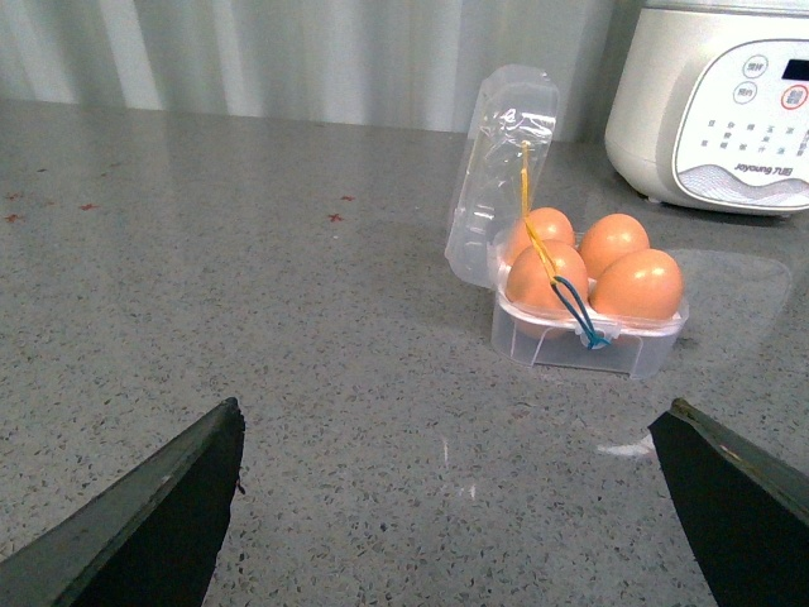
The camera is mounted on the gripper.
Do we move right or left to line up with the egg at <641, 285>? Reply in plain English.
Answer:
Relative to the end effector, the egg at <641, 285> falls on the right.
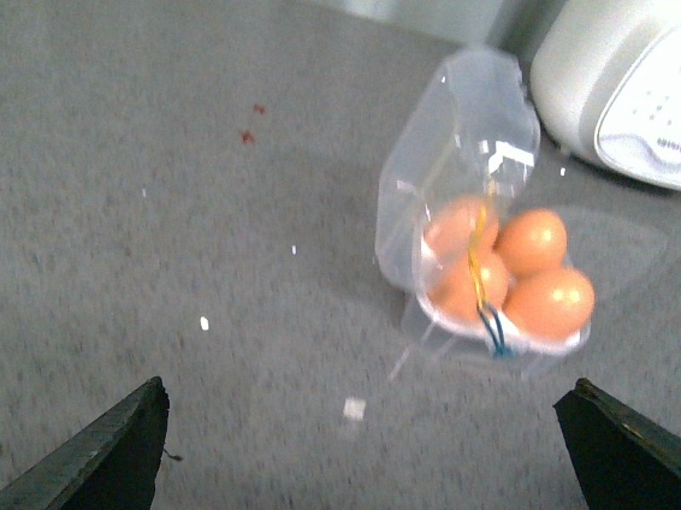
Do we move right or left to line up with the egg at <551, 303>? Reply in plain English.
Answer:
Relative to the end effector, the egg at <551, 303> falls on the right.
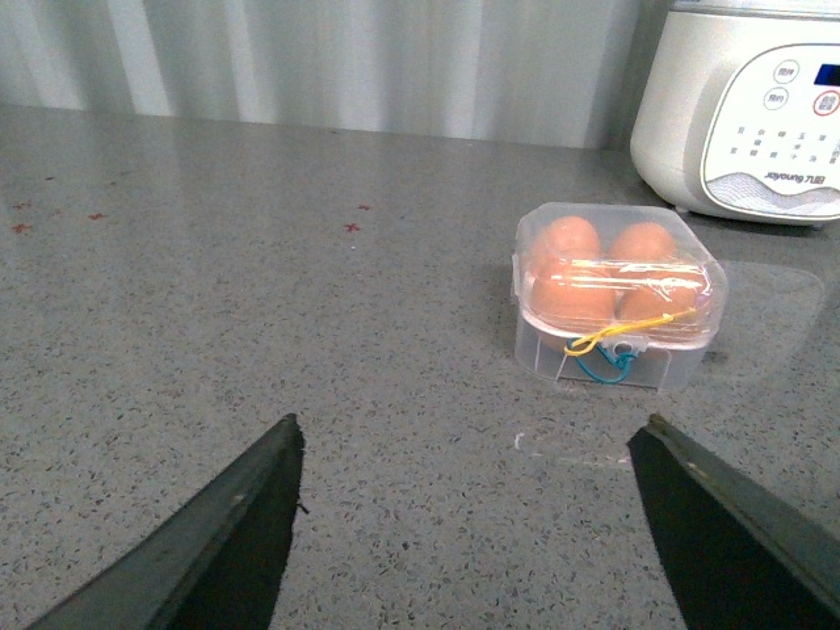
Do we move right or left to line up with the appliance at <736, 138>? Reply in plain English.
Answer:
Relative to the end effector, the appliance at <736, 138> falls on the right.
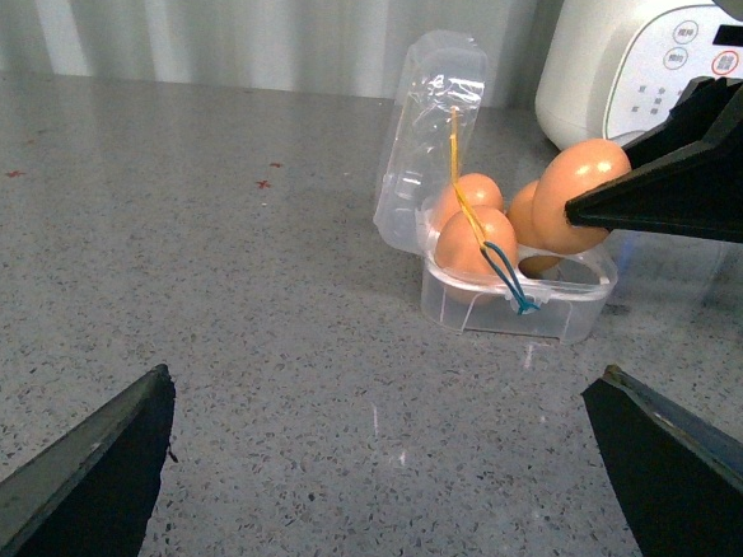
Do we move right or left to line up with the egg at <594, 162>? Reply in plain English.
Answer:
Relative to the end effector, the egg at <594, 162> falls on the right.
